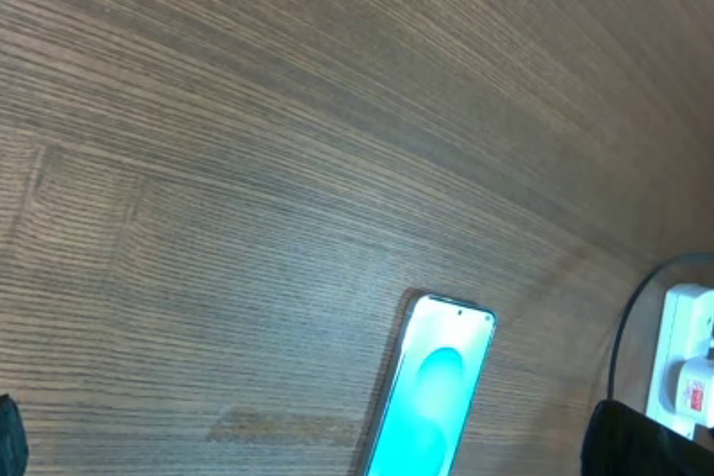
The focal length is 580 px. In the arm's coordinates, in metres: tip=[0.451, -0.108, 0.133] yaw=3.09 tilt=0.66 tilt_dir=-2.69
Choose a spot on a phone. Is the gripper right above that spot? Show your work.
Phone: at (448, 327)
Where the gripper would land: (86, 261)
Error right in the image ≈ 0.189 m
Error up in the image ≈ -0.057 m
Image right, in the arm's axes = (cos(yaw), sin(yaw)) = (cos(3.09), sin(3.09)) = (-0.999, 0.052)
Image up, in the arm's axes = (-sin(yaw), cos(yaw)) = (-0.052, -0.999)
Move = error right * image right + error up * image up = 0.189 * (-0.999, 0.052) + (-0.057) * (-0.052, -0.999) = (-0.186, 0.067) m
New position = tip + move = (0.451, -0.108) + (-0.186, 0.067) = (0.265, -0.041) m
Length of the move = sqrt((-0.186)^2 + 0.067^2) = 0.198 m
Lined up (within 0.02 m)? 0.198 >= 0.02, so no
